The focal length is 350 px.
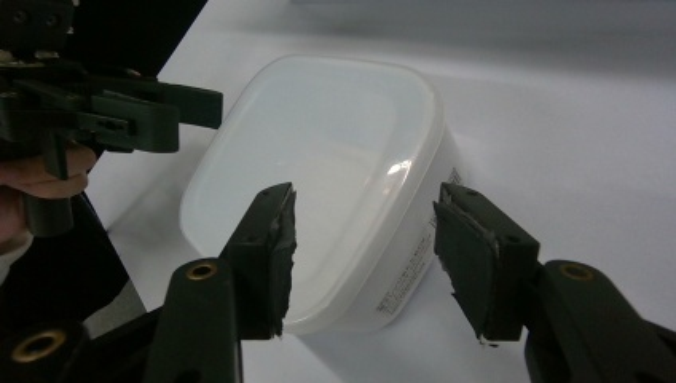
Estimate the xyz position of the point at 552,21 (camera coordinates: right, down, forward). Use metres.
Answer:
(0.114, -0.091, 0.182)

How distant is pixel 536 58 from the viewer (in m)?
0.180

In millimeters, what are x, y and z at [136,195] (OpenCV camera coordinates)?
(-212, 3, 365)

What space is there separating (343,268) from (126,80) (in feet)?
0.642

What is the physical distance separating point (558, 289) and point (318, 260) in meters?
0.080

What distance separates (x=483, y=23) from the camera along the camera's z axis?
20.6cm

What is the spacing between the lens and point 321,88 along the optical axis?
16.1 cm

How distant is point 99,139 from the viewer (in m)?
0.169

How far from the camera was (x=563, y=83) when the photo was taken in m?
0.167

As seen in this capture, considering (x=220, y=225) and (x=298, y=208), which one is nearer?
(x=298, y=208)

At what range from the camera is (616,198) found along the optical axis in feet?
0.456

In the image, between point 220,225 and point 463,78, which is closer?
point 220,225

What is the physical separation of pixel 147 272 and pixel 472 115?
0.288 meters

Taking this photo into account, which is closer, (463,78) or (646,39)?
(646,39)

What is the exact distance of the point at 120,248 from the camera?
34.0 centimetres

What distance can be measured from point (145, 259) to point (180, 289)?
0.935ft

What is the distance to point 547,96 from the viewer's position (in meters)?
0.169

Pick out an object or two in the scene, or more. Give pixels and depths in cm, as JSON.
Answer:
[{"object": "container", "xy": [335, 174], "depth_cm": 13.6}]
